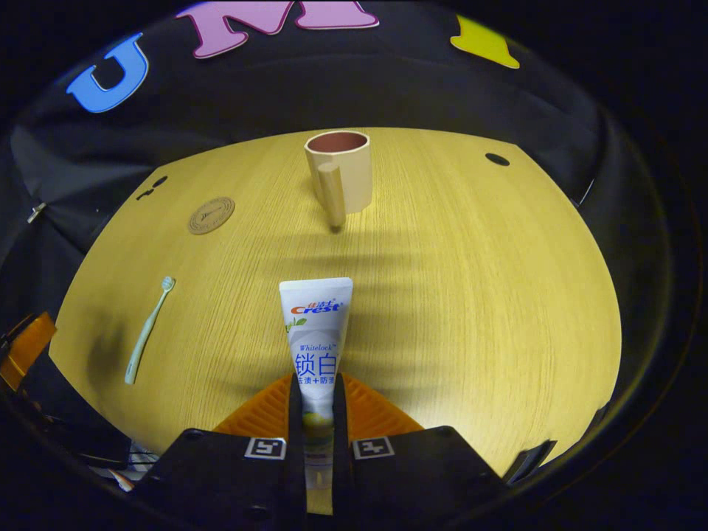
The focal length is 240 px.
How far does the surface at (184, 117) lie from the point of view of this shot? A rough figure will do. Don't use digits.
Three hundred eighty millimetres.

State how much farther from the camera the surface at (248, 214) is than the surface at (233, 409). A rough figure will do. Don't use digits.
One hundred sixty-three millimetres.

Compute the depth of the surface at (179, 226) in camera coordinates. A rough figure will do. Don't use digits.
Three hundred forty-one millimetres.

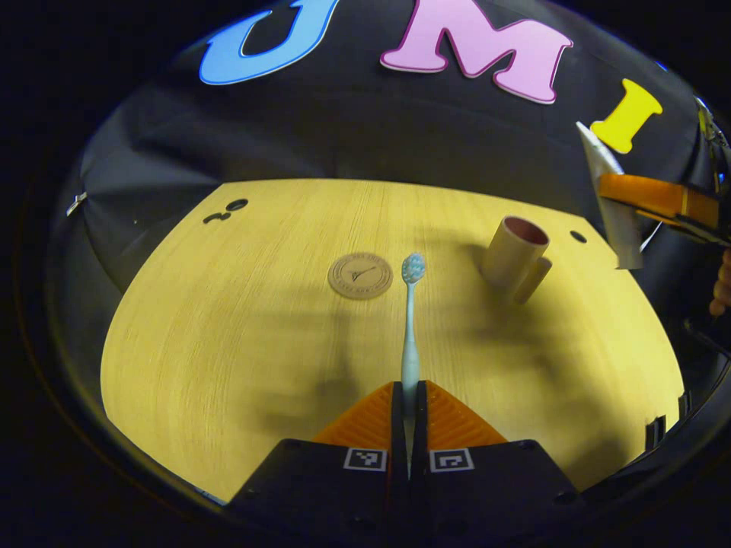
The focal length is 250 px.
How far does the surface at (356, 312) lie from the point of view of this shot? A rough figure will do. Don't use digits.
Two hundred ninety-seven millimetres.

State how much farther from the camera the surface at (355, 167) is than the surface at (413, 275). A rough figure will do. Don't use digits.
Three hundred forty-nine millimetres.

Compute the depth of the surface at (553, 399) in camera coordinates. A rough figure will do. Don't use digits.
One hundred eighty-seven millimetres.

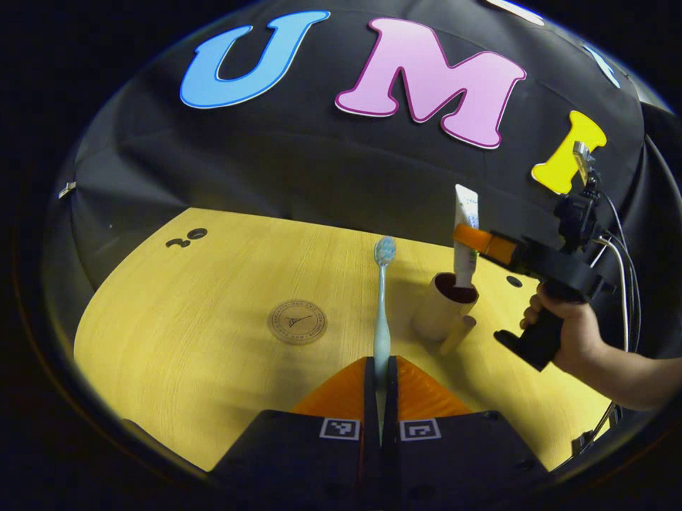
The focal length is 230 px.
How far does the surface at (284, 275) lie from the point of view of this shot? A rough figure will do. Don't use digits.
Four hundred ten millimetres.

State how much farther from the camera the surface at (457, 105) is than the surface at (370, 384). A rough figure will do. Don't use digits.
Two hundred twenty-four millimetres.

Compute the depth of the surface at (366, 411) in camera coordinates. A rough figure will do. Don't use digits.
Seventy-five millimetres.

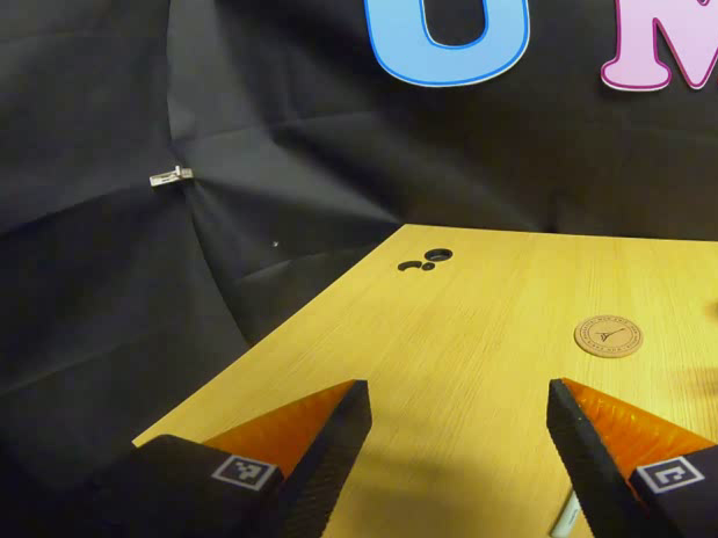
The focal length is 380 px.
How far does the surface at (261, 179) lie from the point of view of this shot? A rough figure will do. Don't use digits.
Seven hundred forty-eight millimetres.

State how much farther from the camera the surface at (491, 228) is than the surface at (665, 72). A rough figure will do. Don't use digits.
Three hundred sixty-three millimetres.

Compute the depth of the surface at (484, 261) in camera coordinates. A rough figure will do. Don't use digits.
Six hundred ten millimetres.

